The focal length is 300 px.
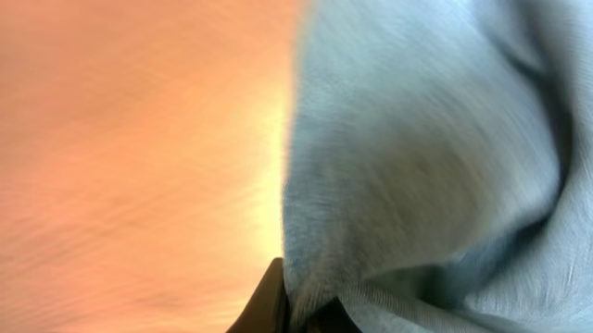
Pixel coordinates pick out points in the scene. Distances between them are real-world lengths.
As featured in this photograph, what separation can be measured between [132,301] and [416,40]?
0.331 metres

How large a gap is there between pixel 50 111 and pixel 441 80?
35.5 cm

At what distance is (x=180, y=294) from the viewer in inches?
10.34

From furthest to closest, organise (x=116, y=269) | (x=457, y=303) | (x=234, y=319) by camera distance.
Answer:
(x=116, y=269)
(x=234, y=319)
(x=457, y=303)

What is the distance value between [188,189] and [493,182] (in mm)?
243

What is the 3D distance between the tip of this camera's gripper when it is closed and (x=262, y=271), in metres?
0.162

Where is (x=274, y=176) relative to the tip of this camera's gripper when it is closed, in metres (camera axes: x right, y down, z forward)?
(-0.015, -0.026, 0.148)

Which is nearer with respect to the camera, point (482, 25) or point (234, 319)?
point (482, 25)

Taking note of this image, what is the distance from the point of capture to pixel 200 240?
0.258 metres

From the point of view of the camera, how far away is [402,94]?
230mm

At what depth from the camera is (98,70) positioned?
0.908 feet

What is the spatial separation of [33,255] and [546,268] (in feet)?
1.473

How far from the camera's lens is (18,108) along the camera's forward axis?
0.298 m

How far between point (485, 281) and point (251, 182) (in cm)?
19.3

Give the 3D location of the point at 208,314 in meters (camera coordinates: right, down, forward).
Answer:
(-0.074, 0.128, 0.257)

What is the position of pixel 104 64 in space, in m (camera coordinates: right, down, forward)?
(-0.175, -0.093, 0.275)

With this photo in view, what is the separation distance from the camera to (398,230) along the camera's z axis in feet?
0.752

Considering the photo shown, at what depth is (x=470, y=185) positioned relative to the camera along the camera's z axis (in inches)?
8.90

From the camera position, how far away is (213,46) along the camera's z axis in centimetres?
25.2

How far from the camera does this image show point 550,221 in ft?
0.711

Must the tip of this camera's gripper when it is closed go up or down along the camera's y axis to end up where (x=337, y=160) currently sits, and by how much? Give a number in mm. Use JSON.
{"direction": "up", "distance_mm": 39}

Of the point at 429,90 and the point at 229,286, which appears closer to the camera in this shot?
the point at 429,90

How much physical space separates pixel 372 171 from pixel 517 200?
4.27 inches

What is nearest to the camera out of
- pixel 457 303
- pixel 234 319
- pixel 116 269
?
pixel 457 303

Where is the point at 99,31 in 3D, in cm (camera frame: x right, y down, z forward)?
(-18.0, -12.4, 27.6)

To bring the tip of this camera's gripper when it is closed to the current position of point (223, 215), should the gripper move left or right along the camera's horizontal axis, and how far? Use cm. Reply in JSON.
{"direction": "left", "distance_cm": 5.9}

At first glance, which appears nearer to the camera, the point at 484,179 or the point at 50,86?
the point at 484,179
